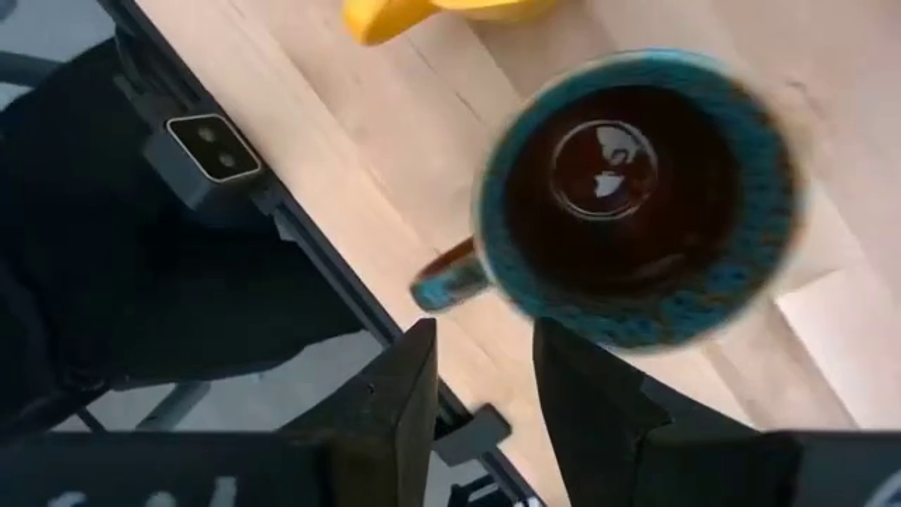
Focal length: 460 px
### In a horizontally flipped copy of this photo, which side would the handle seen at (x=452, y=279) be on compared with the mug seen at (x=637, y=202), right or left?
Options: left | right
right

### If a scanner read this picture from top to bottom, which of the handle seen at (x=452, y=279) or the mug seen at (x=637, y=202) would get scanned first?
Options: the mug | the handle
the mug

